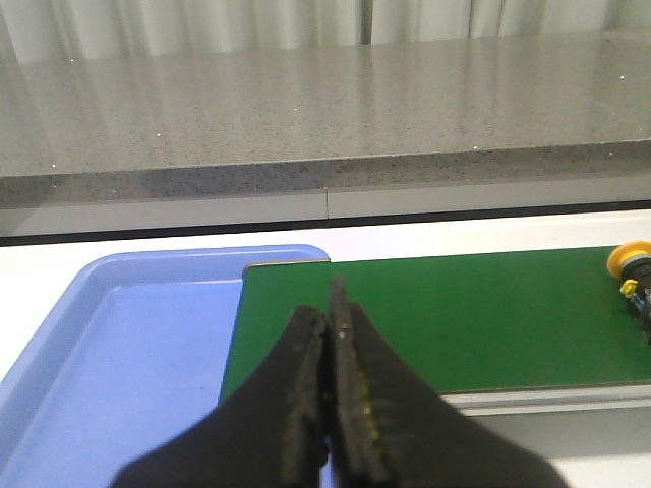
### Along the viewing direction, how far away is the point at (441, 342)?
around 14.0 inches

### Distance of the point at (220, 322) from the lens?
around 18.9 inches

### In the actual world, the point at (362, 52) is how far from the point at (441, 342)?
around 33.3 inches

### does the point at (362, 52) sit further than 60 inches away from the lens
nope

### Less than 40 inches between the lens and the point at (544, 107)?
yep

### Please tell me whether the point at (486, 262) or the point at (288, 203) is farther from the camera.
the point at (288, 203)

### how far is it the point at (220, 322) to the point at (544, 107)
around 20.5 inches

### what depth is the point at (212, 394) at
around 15.9 inches

